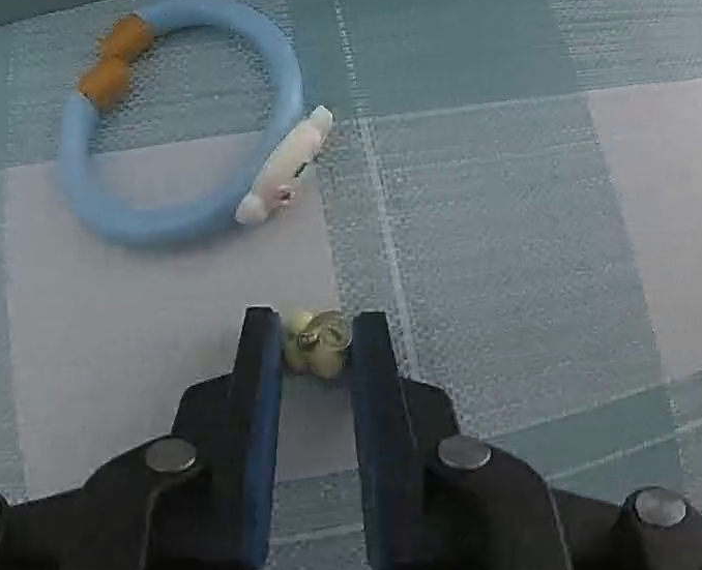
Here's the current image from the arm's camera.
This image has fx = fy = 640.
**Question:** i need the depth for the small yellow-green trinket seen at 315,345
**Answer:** Depth: 5 inches.

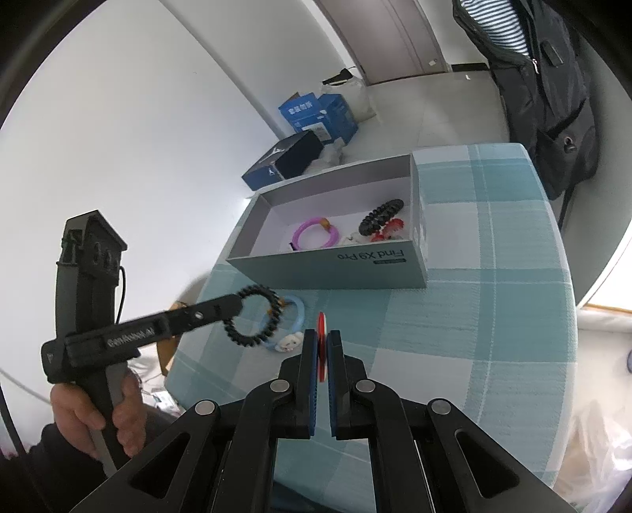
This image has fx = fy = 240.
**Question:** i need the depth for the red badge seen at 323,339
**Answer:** Depth: 5 inches.

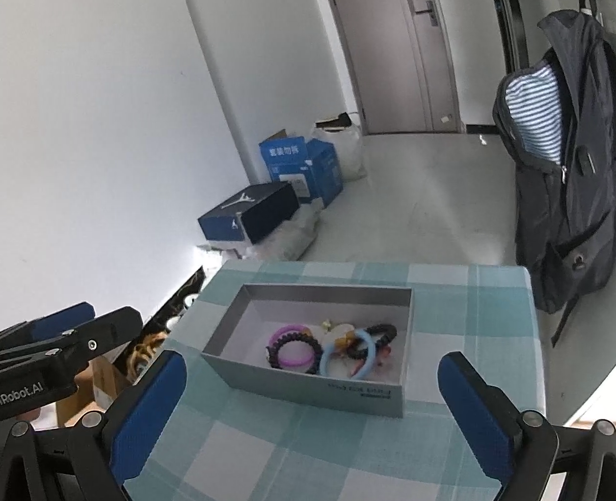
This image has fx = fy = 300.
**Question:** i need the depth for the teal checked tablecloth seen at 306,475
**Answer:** Depth: 8 inches.

